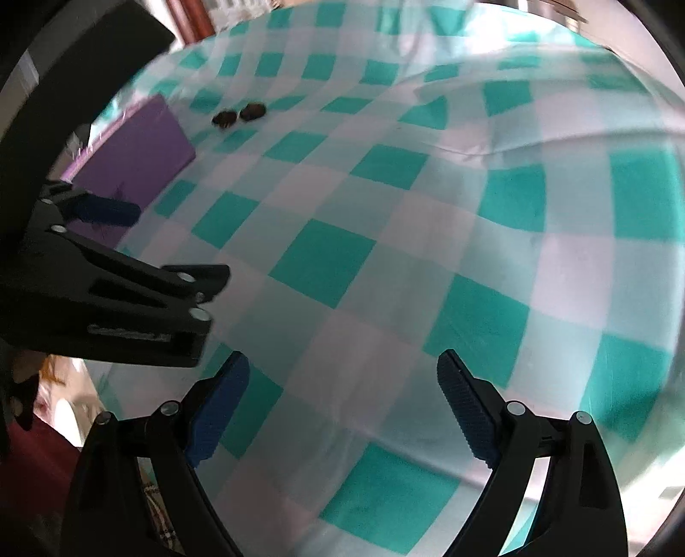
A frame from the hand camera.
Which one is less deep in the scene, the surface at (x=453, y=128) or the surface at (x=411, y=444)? surface at (x=411, y=444)
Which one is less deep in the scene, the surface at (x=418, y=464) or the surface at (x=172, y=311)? surface at (x=172, y=311)
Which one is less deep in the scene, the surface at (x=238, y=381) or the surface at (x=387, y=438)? surface at (x=238, y=381)
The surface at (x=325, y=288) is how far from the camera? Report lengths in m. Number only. 0.173
